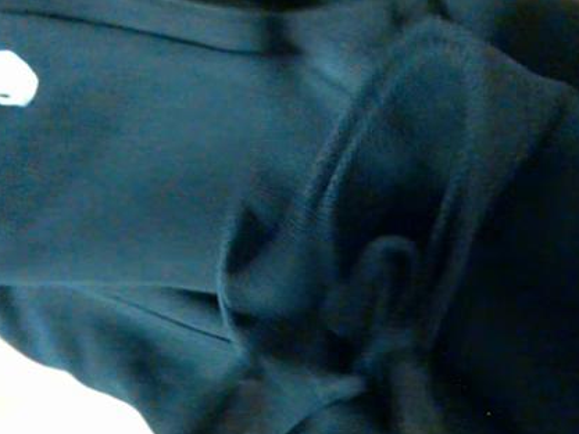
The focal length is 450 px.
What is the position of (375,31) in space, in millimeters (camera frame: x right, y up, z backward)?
(25, 54, -129)

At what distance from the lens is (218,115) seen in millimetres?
138

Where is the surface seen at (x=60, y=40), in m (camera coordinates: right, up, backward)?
(-0.068, 0.052, -0.141)

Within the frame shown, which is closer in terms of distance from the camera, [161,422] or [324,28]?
[324,28]

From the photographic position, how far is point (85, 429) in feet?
0.745

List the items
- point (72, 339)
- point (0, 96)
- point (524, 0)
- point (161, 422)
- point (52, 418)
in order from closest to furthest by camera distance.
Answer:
point (524, 0) < point (0, 96) < point (161, 422) < point (72, 339) < point (52, 418)

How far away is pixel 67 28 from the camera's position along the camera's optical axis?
141 mm

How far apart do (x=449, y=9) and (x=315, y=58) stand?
43 millimetres

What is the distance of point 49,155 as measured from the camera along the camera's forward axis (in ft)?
0.485

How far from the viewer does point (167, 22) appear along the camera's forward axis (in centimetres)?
13.4

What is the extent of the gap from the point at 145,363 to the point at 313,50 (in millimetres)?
140

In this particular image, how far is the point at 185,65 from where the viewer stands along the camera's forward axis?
0.137 m

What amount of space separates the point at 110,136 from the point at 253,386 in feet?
0.314

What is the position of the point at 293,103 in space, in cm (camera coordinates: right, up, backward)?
(0.2, 3.3, -13.2)

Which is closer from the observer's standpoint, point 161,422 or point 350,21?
point 350,21

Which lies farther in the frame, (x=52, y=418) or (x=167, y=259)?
(x=52, y=418)

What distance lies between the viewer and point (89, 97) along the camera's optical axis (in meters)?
0.143

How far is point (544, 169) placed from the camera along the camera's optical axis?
10.3cm

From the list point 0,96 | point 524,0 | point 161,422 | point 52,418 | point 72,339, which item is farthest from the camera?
point 52,418

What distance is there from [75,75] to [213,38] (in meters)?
0.044

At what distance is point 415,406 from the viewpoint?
75 mm

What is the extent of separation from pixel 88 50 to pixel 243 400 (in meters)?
0.115

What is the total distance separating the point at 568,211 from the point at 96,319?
0.184 metres
